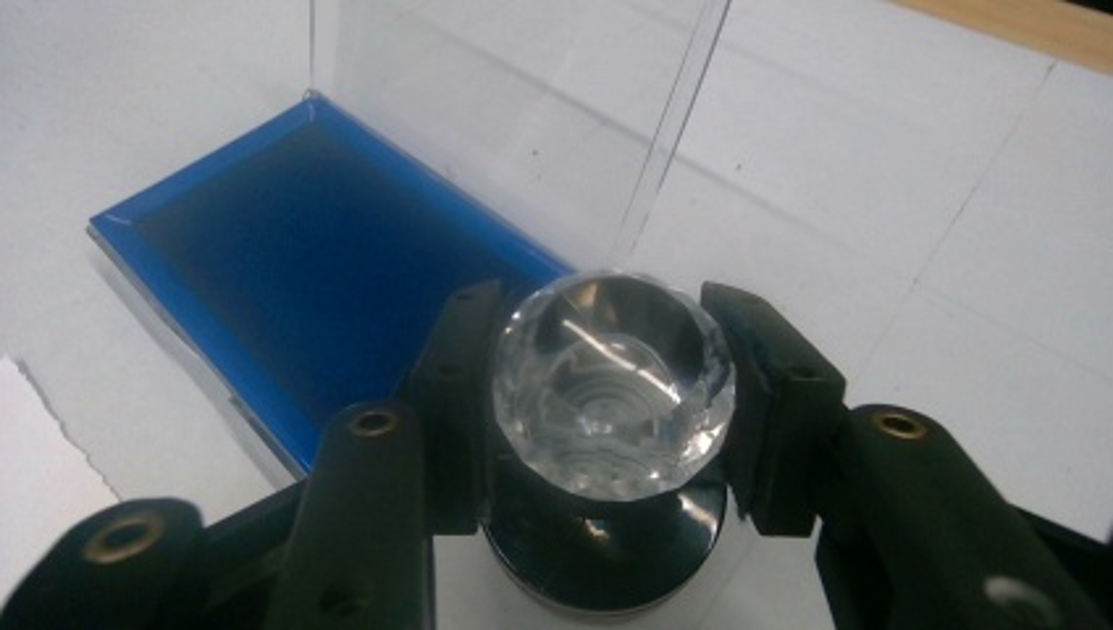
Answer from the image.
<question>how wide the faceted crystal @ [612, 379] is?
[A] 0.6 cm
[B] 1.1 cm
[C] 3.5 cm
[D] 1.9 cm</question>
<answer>[C]</answer>
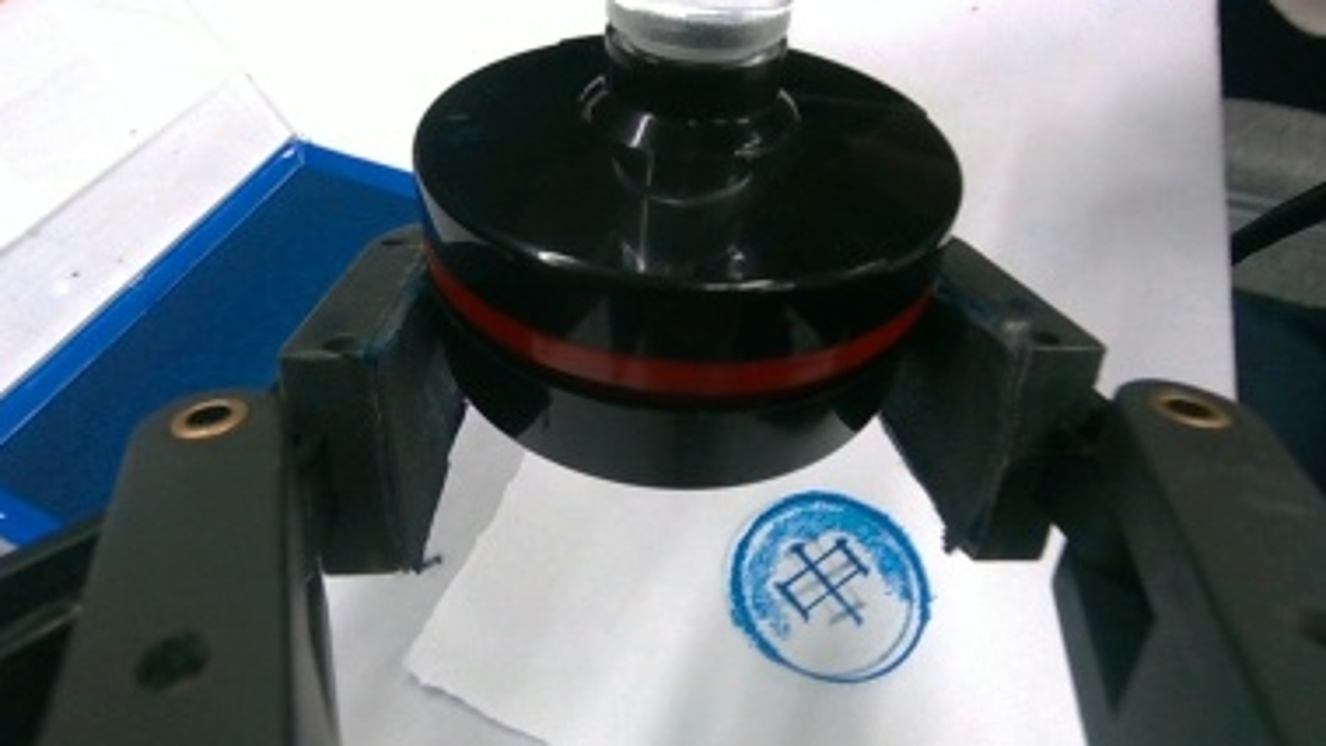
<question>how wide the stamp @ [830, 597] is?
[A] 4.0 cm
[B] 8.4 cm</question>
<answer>[A]</answer>
